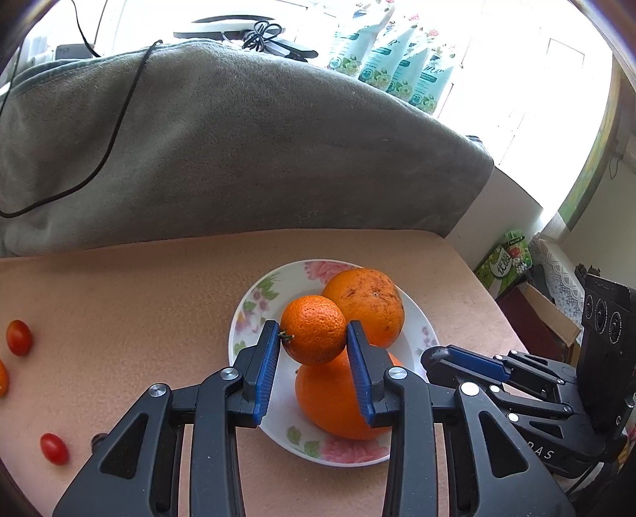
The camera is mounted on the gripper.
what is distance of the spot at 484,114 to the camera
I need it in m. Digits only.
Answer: 1.066
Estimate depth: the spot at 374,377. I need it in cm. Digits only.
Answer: 7.4
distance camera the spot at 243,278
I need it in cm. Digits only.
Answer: 22.0
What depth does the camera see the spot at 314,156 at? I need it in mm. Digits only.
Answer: 205
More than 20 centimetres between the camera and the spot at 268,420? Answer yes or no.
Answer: no
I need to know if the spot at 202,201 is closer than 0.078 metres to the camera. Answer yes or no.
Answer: no
